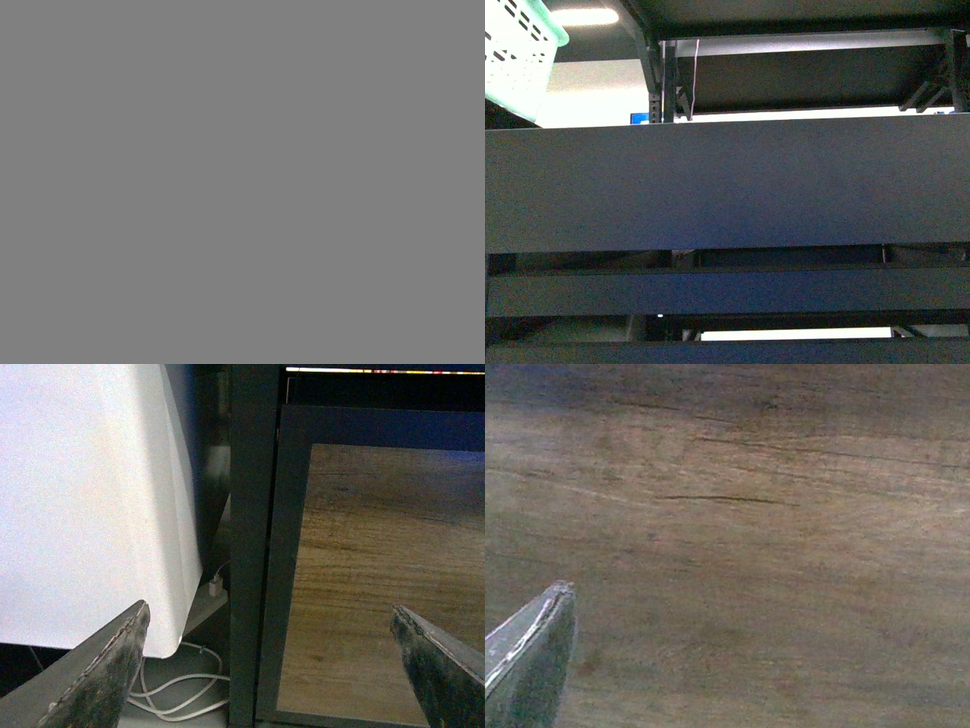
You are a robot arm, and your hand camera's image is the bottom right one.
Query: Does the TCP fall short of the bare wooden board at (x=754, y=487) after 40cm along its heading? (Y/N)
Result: N.
